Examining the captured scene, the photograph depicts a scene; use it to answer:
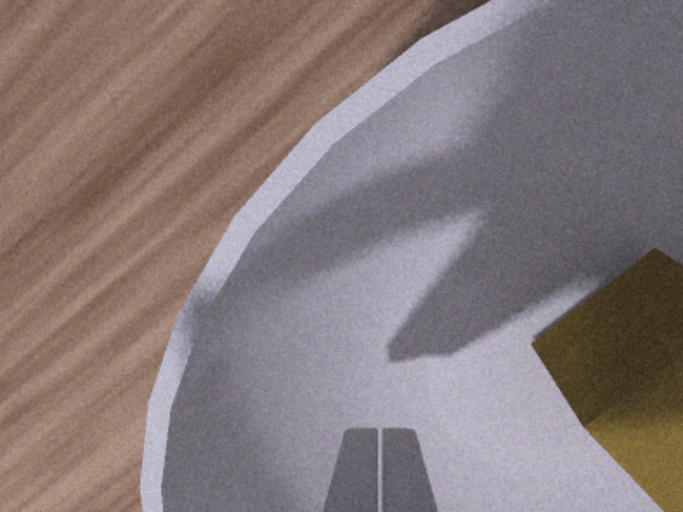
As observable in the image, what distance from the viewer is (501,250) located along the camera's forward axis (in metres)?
0.124

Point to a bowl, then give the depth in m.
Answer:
[507, 226], 0.122 m

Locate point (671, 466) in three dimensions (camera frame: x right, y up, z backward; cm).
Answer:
(6.1, -3.9, -10.1)

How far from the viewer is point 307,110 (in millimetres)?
119

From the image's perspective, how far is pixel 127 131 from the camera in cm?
12.0

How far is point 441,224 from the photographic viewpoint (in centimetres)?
11.8

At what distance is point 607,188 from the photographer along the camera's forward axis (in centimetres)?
11.8

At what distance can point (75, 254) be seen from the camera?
0.425 feet

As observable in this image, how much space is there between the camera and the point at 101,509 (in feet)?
0.506

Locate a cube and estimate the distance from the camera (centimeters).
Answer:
[682, 387], 9.6 centimeters

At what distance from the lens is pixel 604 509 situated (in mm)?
146
